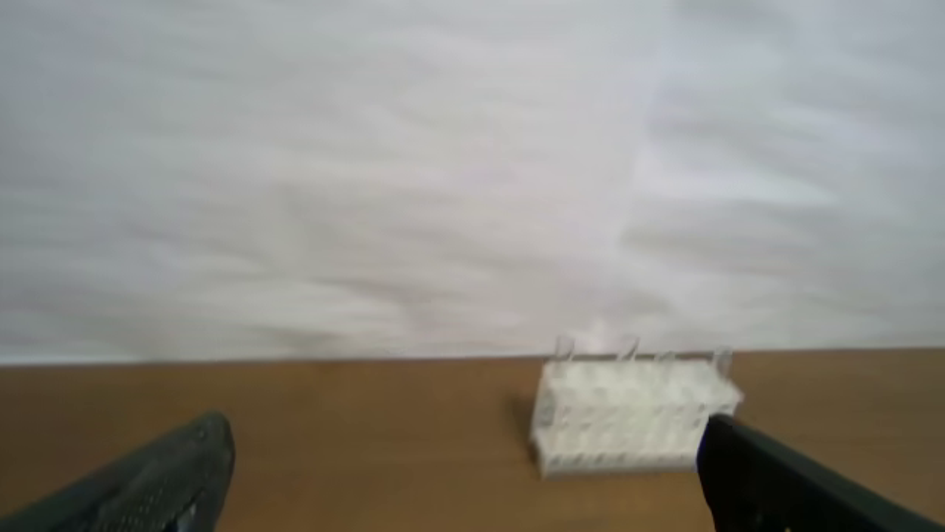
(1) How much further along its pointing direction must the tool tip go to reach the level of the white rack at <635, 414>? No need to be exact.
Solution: Around 26 cm
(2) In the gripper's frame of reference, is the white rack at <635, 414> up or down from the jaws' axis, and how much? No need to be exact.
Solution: 24 cm down
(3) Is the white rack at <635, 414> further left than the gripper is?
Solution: Nope
